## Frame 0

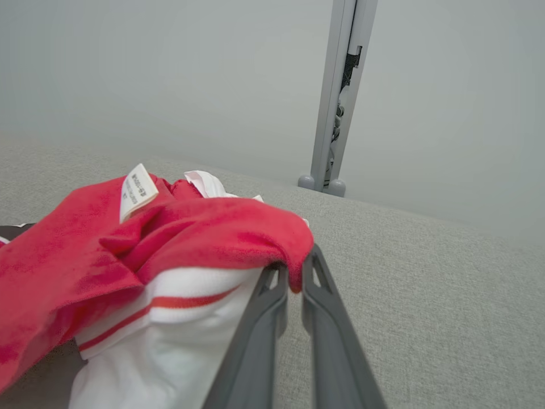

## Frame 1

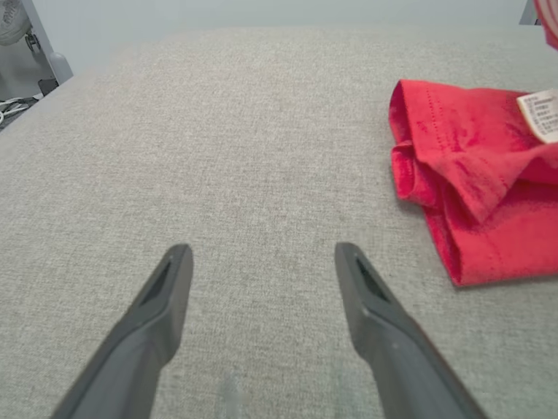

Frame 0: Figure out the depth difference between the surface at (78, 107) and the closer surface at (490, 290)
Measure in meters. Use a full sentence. The surface at (78, 107) is more remote from the camera than the surface at (490, 290) by 0.518m.
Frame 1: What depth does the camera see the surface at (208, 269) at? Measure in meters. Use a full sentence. The camera is separated from the surface at (208, 269) by 0.176m.
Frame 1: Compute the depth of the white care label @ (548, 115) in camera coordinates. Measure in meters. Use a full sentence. The distance between the lens and the white care label @ (548, 115) is 0.180m.
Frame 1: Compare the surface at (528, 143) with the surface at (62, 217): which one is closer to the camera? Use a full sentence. Of the surface at (528, 143) and the surface at (62, 217), the lower depth value goes to the surface at (528, 143).
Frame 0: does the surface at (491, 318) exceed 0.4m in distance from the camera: No
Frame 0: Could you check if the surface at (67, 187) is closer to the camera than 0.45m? Yes
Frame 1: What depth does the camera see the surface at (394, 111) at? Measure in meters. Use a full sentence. Along the camera's viewing axis, the surface at (394, 111) is 0.229m out.
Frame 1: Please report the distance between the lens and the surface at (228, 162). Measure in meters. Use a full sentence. Seen from the camera, the surface at (228, 162) lies at a depth of 0.229m.
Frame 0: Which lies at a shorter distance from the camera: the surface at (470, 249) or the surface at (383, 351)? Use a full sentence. The nearer to the camera, of the surface at (470, 249) and the surface at (383, 351), is the surface at (383, 351).
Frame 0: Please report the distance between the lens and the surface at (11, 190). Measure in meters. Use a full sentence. The distance between the lens and the surface at (11, 190) is 0.336m.
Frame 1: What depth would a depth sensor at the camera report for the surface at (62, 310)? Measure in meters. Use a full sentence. The surface at (62, 310) lies at roughly 0.170m from the camera.
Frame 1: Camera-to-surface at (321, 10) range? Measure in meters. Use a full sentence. Measured from the camera, the surface at (321, 10) is 0.693m away.
